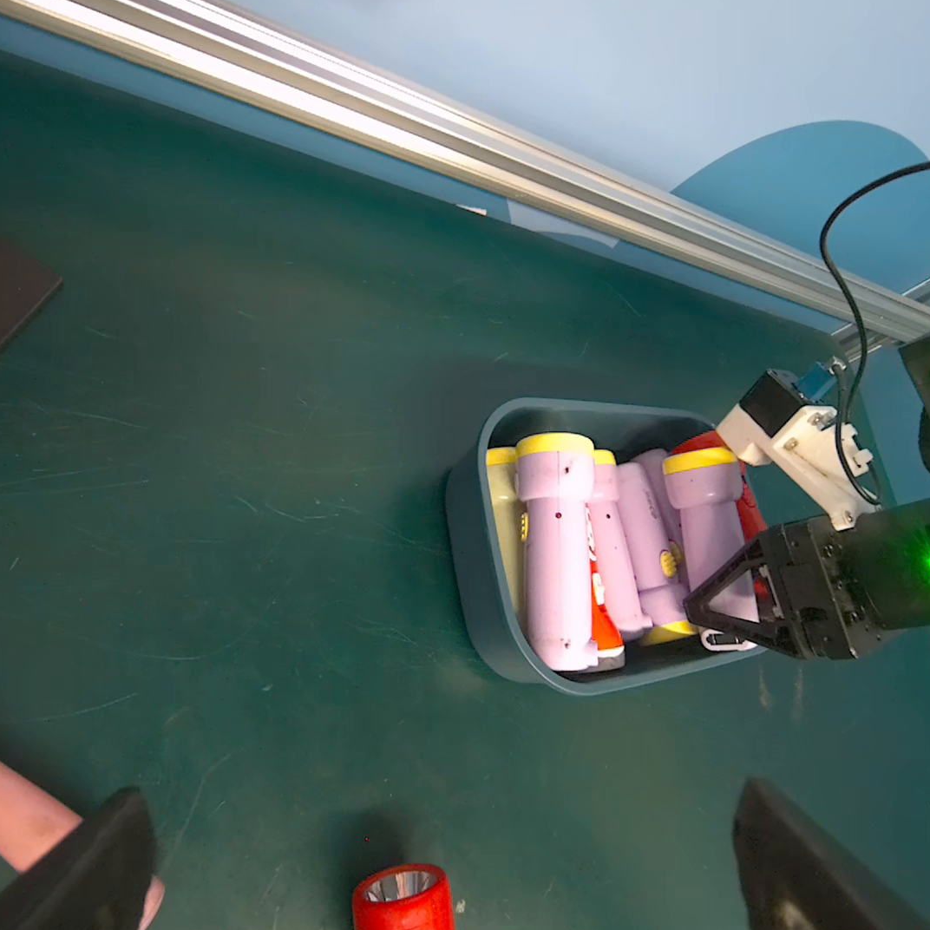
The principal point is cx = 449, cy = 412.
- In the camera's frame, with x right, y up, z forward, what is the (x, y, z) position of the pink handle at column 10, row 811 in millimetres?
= (-162, -125, 217)
